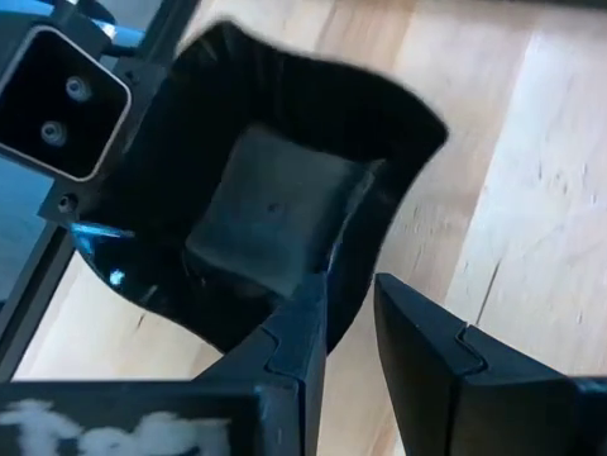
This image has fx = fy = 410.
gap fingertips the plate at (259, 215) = 0.06 m
